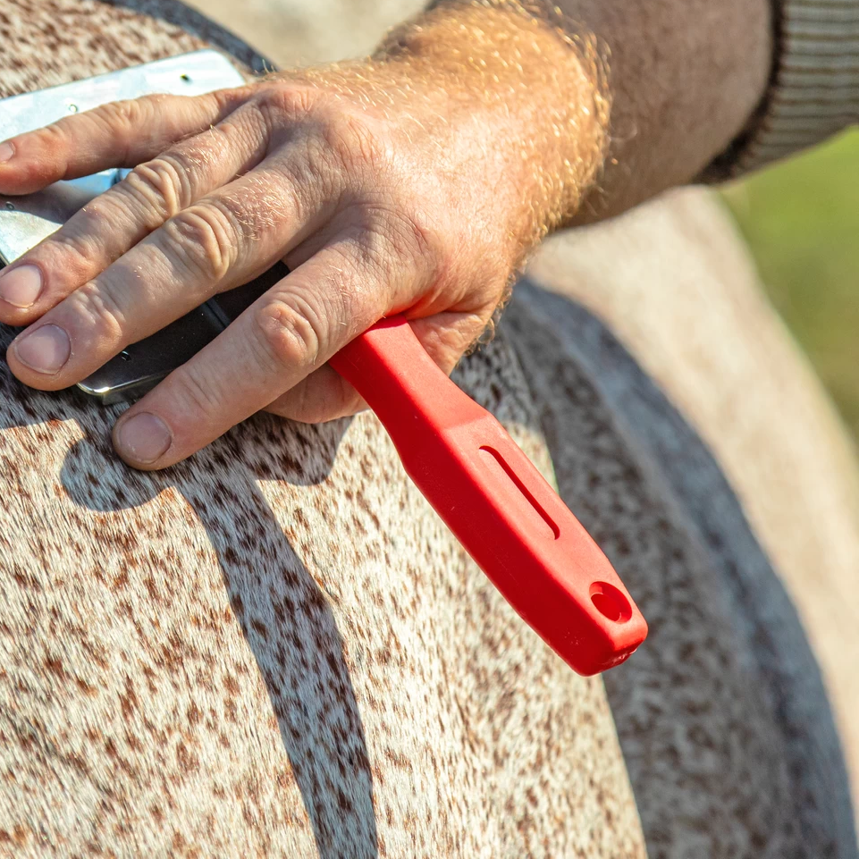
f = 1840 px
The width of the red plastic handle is 1.2 inches.
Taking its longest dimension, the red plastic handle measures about 4.7 inches.
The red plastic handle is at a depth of 20.8 inches.
